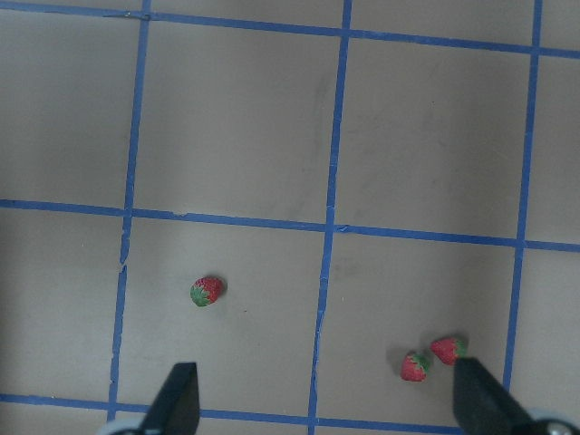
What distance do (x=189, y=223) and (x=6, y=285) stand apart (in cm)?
23.3

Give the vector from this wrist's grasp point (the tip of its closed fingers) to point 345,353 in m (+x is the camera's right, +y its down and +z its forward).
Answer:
(0.055, 0.107, 0.355)

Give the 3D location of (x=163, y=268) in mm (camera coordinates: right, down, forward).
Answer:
(-154, 60, 509)

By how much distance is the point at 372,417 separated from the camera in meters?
0.518

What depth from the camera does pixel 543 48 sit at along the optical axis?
512 mm

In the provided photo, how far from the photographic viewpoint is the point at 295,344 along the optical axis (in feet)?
1.686

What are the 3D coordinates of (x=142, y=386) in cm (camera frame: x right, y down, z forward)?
(-18.0, 20.4, 51.1)

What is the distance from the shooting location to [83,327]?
1.665 feet

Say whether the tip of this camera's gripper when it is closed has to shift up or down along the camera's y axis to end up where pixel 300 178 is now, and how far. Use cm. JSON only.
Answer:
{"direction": "up", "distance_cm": 10.8}

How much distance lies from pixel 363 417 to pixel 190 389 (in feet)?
1.454

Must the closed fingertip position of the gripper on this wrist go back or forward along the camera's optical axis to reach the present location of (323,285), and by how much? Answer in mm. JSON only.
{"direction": "forward", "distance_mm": 353}

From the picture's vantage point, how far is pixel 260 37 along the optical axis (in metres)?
0.505

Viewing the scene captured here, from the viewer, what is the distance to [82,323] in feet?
1.665

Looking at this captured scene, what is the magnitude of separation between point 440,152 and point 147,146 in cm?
35.5

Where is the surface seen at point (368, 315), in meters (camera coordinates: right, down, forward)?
(0.095, 0.118, 0.515)

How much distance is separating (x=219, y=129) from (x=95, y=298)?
0.832 feet

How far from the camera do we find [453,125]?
1.680ft

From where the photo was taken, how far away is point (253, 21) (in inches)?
19.88

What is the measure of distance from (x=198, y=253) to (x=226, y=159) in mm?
118

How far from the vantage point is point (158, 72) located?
504 millimetres

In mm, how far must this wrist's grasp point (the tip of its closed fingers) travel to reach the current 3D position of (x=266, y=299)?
357

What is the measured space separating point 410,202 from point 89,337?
0.422 meters
